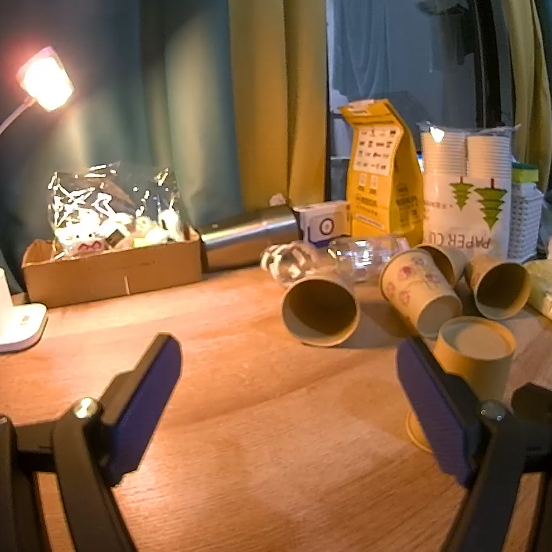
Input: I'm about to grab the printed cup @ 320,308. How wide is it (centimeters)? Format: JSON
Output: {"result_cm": 7.7}
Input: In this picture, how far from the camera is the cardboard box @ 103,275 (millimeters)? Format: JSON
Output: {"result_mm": 413}
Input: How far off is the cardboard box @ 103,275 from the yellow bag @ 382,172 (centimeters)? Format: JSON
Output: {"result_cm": 44.8}
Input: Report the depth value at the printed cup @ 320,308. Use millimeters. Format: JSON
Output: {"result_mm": 366}
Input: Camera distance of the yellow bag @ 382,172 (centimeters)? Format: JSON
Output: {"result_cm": 53.1}
